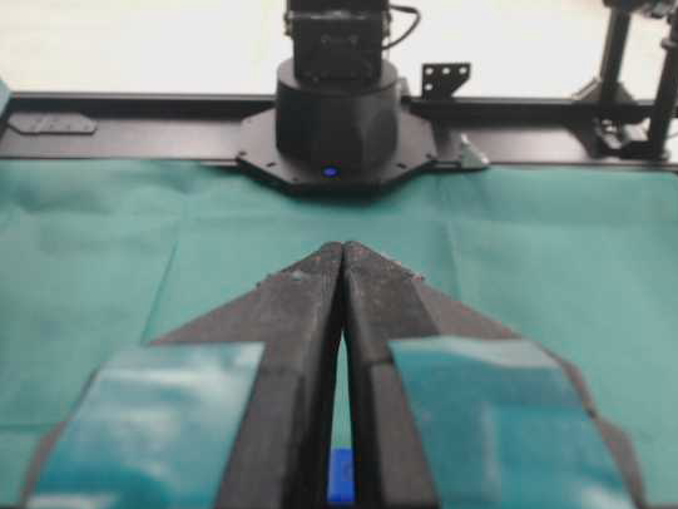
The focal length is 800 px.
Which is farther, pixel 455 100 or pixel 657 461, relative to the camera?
pixel 455 100

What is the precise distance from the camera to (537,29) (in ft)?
9.980

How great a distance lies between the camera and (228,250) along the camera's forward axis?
0.669 meters

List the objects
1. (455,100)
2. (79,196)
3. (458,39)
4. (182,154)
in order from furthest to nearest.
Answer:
(458,39), (455,100), (182,154), (79,196)

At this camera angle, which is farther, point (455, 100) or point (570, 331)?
point (455, 100)

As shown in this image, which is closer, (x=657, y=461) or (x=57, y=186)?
(x=657, y=461)

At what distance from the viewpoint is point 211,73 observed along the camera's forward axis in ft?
8.566

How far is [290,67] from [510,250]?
0.911 feet

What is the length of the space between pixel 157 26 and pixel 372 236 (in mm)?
2551

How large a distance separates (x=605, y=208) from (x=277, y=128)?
1.048 feet

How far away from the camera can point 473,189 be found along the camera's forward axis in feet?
2.477

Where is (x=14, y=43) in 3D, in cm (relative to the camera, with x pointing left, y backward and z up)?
(117.3, -284.1, 76.3)

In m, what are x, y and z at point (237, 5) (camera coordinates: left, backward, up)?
(0.415, -3.234, 1.018)

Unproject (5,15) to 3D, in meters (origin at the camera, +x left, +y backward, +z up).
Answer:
(1.308, -3.080, 0.937)

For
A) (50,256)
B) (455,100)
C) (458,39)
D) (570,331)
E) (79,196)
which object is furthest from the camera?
(458,39)

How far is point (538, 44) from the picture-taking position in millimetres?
2903

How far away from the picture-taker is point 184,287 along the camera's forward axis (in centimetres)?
62.4

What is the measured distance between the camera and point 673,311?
0.612 metres

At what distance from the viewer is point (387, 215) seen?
719mm

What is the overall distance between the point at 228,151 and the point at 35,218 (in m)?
0.208

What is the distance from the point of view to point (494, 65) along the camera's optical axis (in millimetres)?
2701

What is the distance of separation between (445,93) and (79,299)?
0.842m

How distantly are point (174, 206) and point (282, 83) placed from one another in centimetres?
15.2
